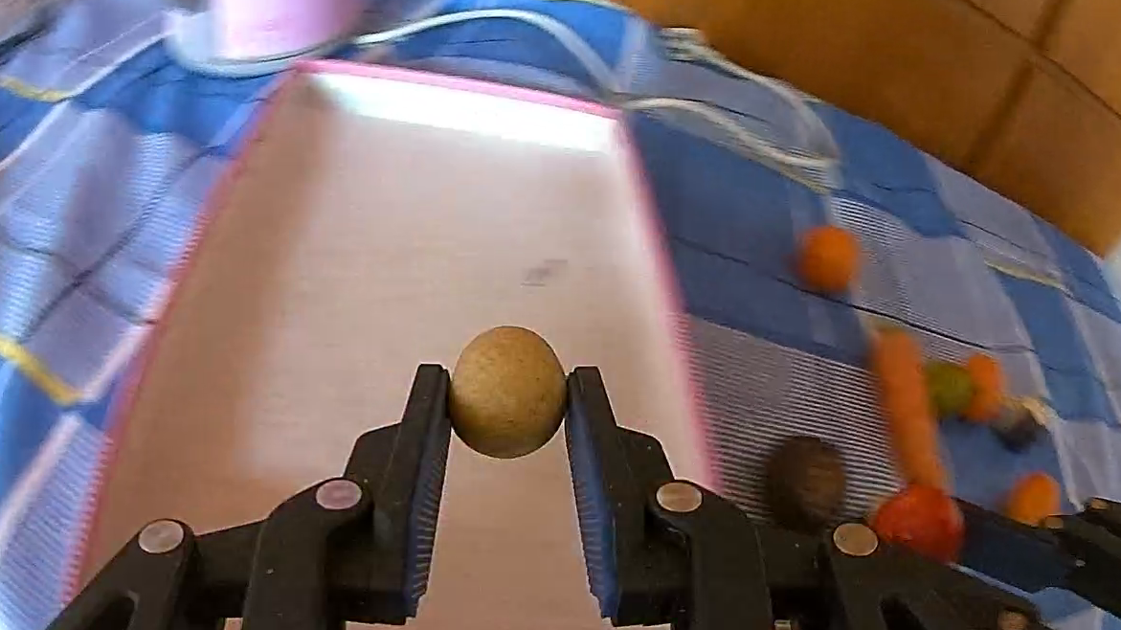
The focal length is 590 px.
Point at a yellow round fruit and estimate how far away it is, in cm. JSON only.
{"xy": [506, 379], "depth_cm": 10.8}
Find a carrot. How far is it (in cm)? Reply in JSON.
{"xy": [894, 353], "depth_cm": 25.0}
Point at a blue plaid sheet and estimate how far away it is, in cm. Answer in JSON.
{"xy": [1, 288], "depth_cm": 18.9}
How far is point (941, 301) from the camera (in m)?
0.33
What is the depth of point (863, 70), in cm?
47.9
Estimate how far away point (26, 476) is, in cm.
13.9
